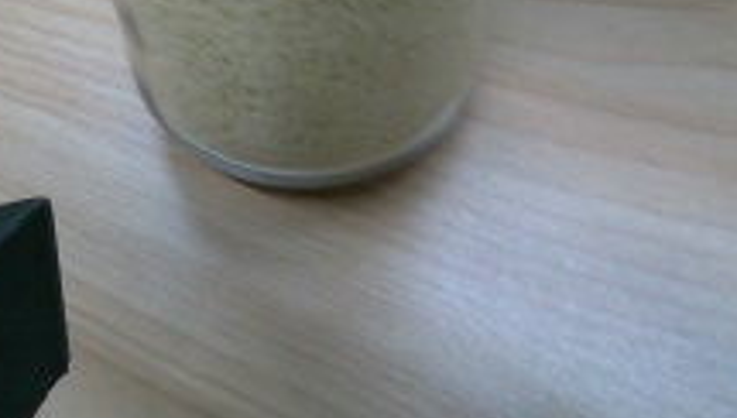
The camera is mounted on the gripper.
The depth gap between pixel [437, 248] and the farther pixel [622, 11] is 2.6 centimetres.
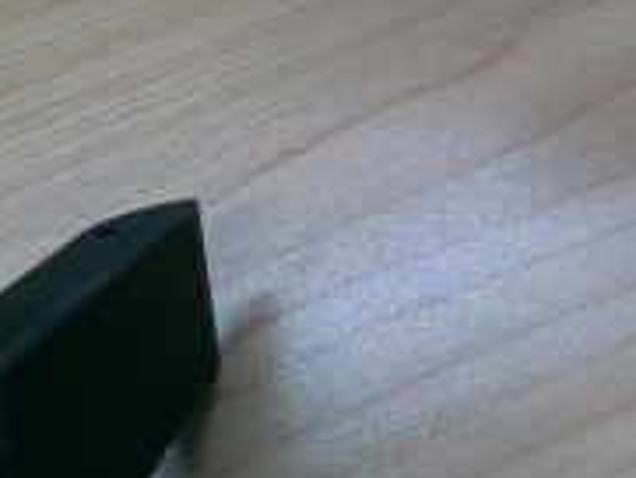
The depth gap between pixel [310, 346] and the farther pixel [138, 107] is 2.5 centimetres.
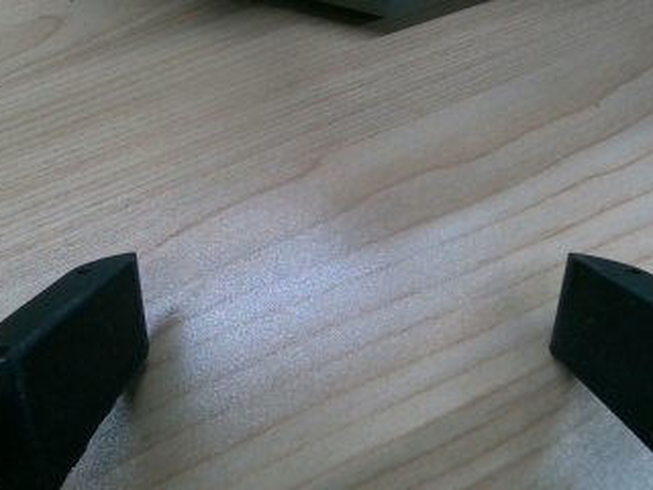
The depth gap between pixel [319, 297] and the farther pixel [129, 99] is 3.1 centimetres.
